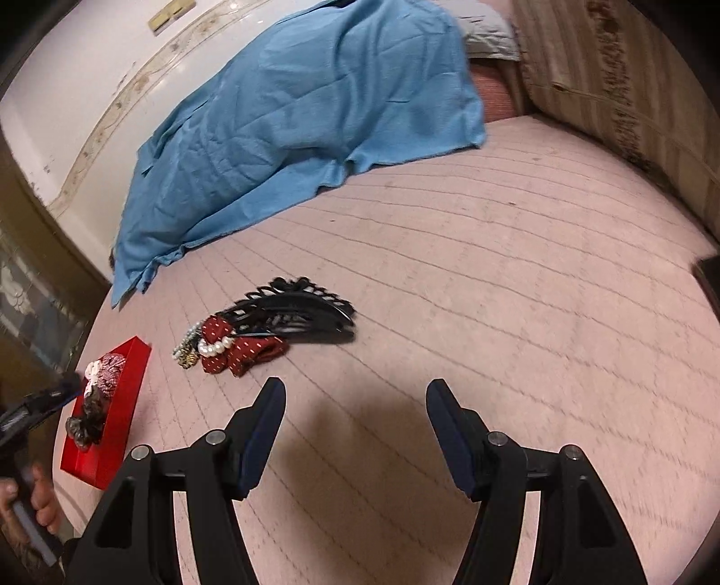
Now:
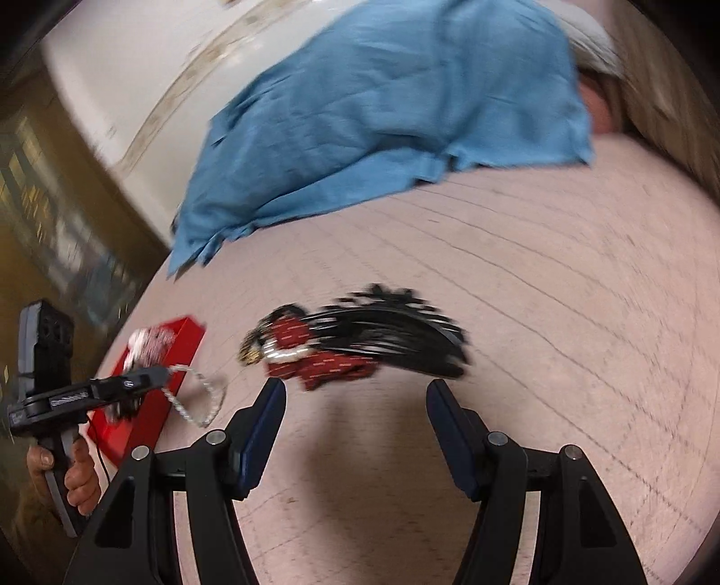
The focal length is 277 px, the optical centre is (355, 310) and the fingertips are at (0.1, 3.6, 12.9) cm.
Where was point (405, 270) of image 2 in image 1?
[308, 265]
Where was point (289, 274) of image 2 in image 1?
[216, 286]
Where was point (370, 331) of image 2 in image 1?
[276, 315]
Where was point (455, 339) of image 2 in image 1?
[345, 311]
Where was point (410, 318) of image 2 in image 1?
[306, 299]
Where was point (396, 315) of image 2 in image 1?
[295, 298]
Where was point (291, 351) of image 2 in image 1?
[217, 344]
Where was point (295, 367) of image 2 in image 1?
[224, 359]
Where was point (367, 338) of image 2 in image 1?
[275, 321]
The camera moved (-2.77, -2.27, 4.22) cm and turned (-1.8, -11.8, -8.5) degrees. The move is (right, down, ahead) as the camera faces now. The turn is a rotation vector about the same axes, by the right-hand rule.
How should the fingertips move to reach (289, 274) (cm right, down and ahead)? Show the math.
In image 1: (216, 286)
Lens distortion: too large to triangulate
Depth by eye ≈ 34.2 cm
Right of the camera ≈ -8.4 cm
Down from the camera ≈ -4.6 cm
Offset = (right, down, depth) − fingertips = (-8.4, -4.6, 34.2) − (0.1, 3.6, 12.9) = (-8.5, -8.2, 21.3) cm
Would the fingertips close on that exact spot? no
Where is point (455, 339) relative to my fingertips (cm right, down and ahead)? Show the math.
In image 1: (345, 311)
Lens distortion: too large to triangulate
Depth by eye ≈ 15.1 cm
Right of the camera ≈ 5.7 cm
Down from the camera ≈ 1.7 cm
Offset = (right, down, depth) − fingertips = (5.7, 1.7, 15.1) − (0.1, 3.6, 12.9) = (5.6, -1.9, 2.2) cm
Would the fingertips close on that exact spot? no
